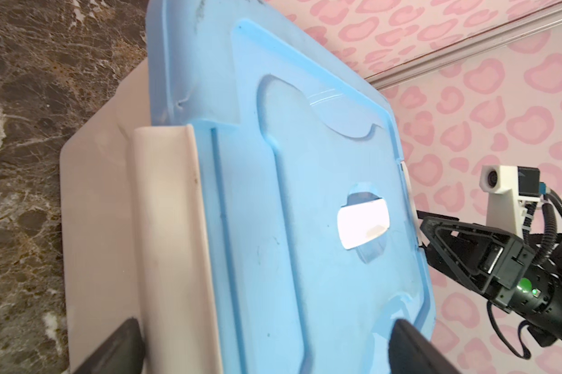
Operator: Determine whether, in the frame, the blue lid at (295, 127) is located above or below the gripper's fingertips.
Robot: above
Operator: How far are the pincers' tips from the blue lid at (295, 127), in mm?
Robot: 94
